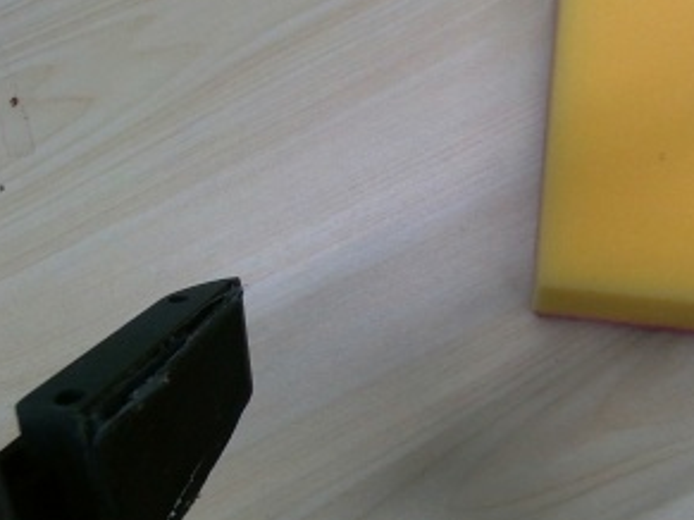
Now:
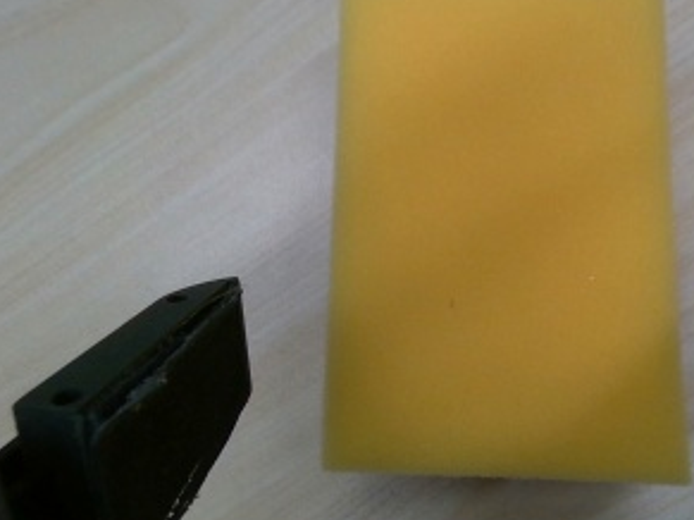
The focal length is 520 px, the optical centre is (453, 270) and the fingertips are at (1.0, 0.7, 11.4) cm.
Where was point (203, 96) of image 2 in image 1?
[406, 19]
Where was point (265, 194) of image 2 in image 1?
[455, 99]
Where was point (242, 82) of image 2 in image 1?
[441, 11]
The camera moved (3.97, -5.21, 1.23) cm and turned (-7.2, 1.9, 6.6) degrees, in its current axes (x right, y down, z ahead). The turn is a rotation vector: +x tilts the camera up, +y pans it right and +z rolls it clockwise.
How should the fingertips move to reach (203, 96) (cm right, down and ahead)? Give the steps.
Same point in image 1: (406, 19)
Lens distortion: small
Corrected for the turn = (406, 19) rotated by (7.2, -1.9, -6.6) degrees = (350, -60)
Shift in y = -60 - 96 = -156 px
Pixels from centre = -60 - 270 = -330 px
Depth = (focal length * move down - pixels from centre * move ahead) / shift = (520 * (-5.21) - (-330) * 1.23) / (-156) = (-2709.2 - (-405.9)) / (-156) = -2303.3 / (-156) = 14.8 cm
Right of the camera = (x - centre x) * depth / focal length = (203 - 453) * 14.8 / 520 = -7.1 cm
Down from the camera = (y - centre y) * depth / focal length = (96 - 270) * 14.8 / 520 = -5.0 cm
Offset = (right, down, depth) - fingertips = (-7.1, -5.0, 14.8) - (1.0, 0.7, 11.4) = (-8.1, -5.7, 3.4) cm
Between the fingers? no
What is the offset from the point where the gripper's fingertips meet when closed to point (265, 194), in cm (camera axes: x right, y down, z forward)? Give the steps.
Same point in image 1: (455, 99)
Lens distortion: small
Corrected for the turn = (455, 99) rotated by (7.2, -1.9, -6.6) degrees = (413, 25)
Shift in y = 25 - 194 = -169 px
Pixels from centre = 25 - 270 = -245 px
Depth = (focal length * move down - pixels from centre * move ahead) / shift = (520 * (-5.21) - (-245) * 1.23) / (-169) = (-2709.2 - (-301.35)) / (-169) = -2407.85 / (-169) = 14.2 cm
Right of the camera = (x - centre x) * depth / focal length = (265 - 453) * 14.2 / 520 = -5.1 cm
Down from the camera = (y - centre y) * depth / focal length = (194 - 270) * 14.2 / 520 = -2.1 cm
Offset = (right, down, depth) - fingertips = (-5.1, -2.1, 14.2) - (1.0, 0.7, 11.4) = (-6.1, -2.8, 2.8) cm
Between the fingers? no
